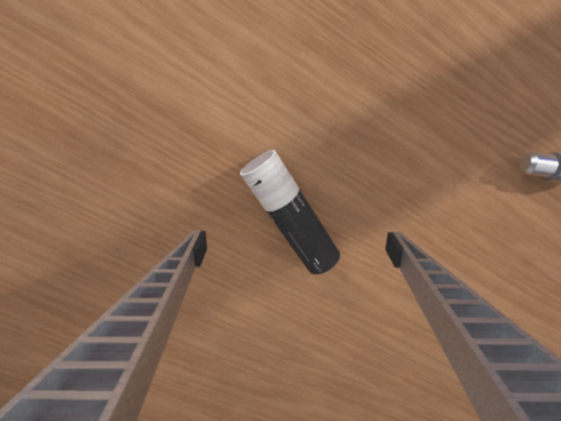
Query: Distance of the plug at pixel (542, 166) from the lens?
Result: The image puts the plug at pixel (542, 166) at a depth of 166 mm.
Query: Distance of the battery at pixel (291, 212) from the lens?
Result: The image puts the battery at pixel (291, 212) at a depth of 169 mm.
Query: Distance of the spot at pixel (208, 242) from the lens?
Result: The image puts the spot at pixel (208, 242) at a depth of 201 mm.
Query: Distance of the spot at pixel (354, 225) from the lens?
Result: The image puts the spot at pixel (354, 225) at a depth of 196 mm.
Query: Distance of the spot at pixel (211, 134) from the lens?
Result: The image puts the spot at pixel (211, 134) at a depth of 172 mm.
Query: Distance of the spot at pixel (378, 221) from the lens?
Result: The image puts the spot at pixel (378, 221) at a depth of 195 mm.
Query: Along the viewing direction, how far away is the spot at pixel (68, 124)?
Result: By my estimate, the spot at pixel (68, 124) is 170 mm from the camera.
